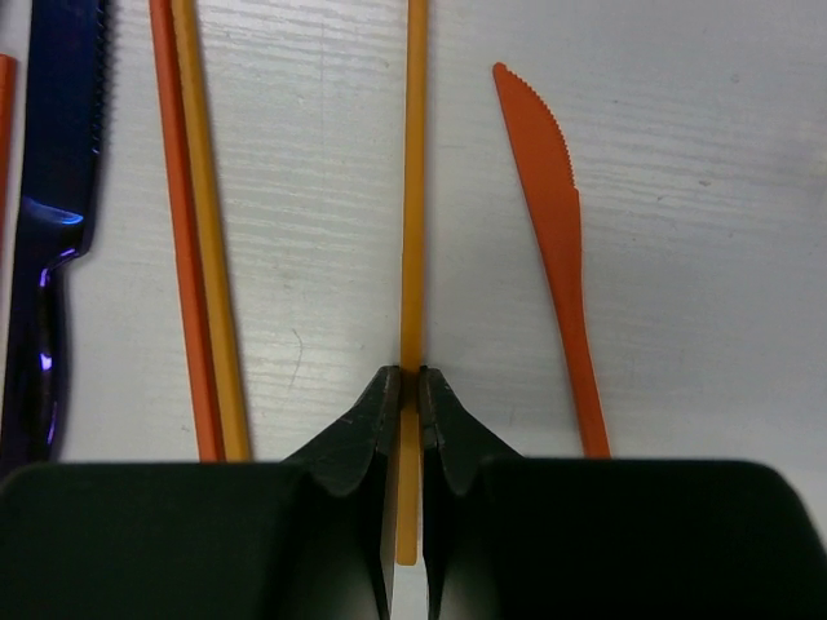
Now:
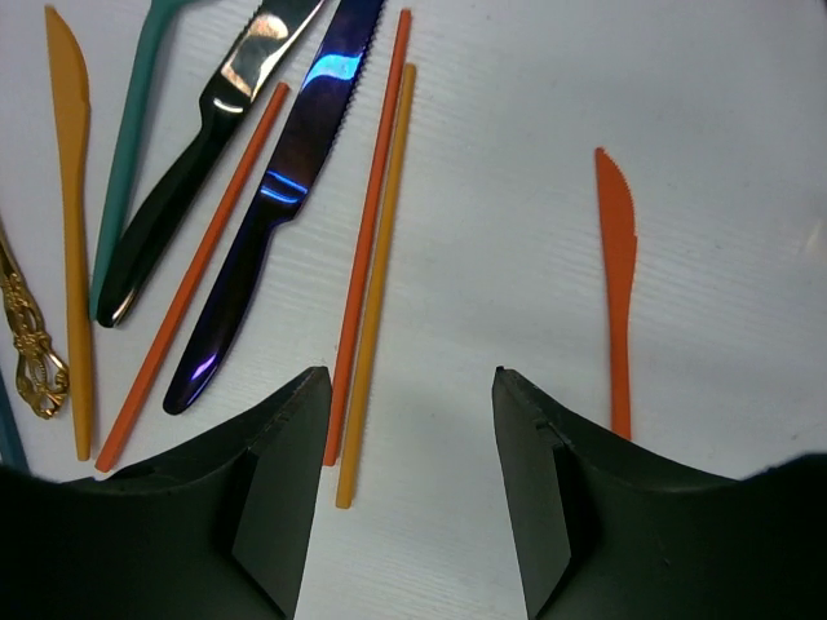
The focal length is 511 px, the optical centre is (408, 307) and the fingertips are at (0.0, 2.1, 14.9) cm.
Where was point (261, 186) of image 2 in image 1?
[20, 219]
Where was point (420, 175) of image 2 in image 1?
[242, 155]
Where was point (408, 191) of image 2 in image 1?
[232, 184]
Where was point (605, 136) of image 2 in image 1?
[504, 42]
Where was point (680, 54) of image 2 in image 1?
out of view
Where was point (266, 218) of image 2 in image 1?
[43, 262]
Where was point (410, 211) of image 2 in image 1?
[241, 211]
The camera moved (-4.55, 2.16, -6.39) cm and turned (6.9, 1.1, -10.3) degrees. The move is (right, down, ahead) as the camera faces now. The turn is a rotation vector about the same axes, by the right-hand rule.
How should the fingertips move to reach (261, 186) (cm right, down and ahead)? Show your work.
Same point in image 1: (20, 219)
Lens distortion: small
With the camera's turn undone = (20, 219) rotated by (-6.9, -1.1, 10.3) degrees = (29, 212)
Parallax in x = 29 − 261 = -232 px
Pixels from centre = 29 − 408 = -379 px
Depth = (focal length × move right − pixels from centre × move ahead) ÷ parallax = (511 × (-4.55) − (-379) × (-6.39)) ÷ (-232) = (-2325.05 − 2421.81) ÷ (-232) = -4746.86 ÷ (-232) = 20.5 cm
Right of the camera = (x − centre x) × depth ÷ focal length = (261 − 408) × 20.5 ÷ 511 = -5.9 cm
Down from the camera = (y − centre y) × depth ÷ focal length = (186 − 307) × 20.5 ÷ 511 = -4.9 cm
From the fingertips = (right, down, depth) − fingertips = (-5.9, -4.9, 20.5) − (0.0, 2.1, 14.9) = (-5.9, -7.0, 5.6) cm
Between the fingers? no
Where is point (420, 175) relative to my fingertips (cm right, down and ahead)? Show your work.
Same point in image 1: (242, 155)
Lens distortion: small
With the camera's turn undone = (242, 155) rotated by (-6.9, -1.1, 10.3) degrees = (260, 192)
Parallax in x = 260 − 420 = -160 px
Pixels from centre = 260 − 408 = -148 px
Depth = (focal length × move right − pixels from centre × move ahead) ÷ parallax = (511 × (-4.55) − (-148) × (-6.39)) ÷ (-160) = (-2325.05 − 945.72) ÷ (-160) = -3270.77 ÷ (-160) = 20.4 cm
Right of the camera = (x − centre x) × depth ÷ focal length = (420 − 408) × 20.4 ÷ 511 = 0.5 cm
Down from the camera = (y − centre y) × depth ÷ focal length = (175 − 307) × 20.4 ÷ 511 = -5.3 cm
From the fingertips = (right, down, depth) − fingertips = (0.5, -5.3, 20.4) − (0.0, 2.1, 14.9) = (0.5, -7.4, 5.5) cm
Between the fingers? no
